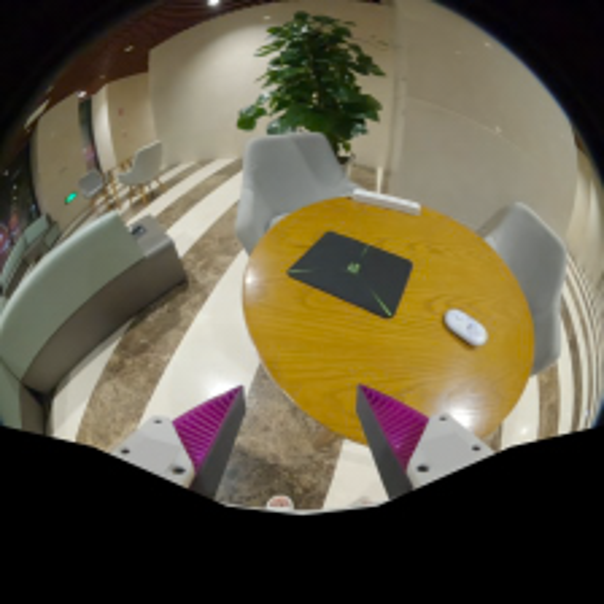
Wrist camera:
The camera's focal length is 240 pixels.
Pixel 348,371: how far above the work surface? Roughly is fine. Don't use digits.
zero centimetres
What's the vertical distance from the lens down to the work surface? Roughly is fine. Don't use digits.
thirty-six centimetres
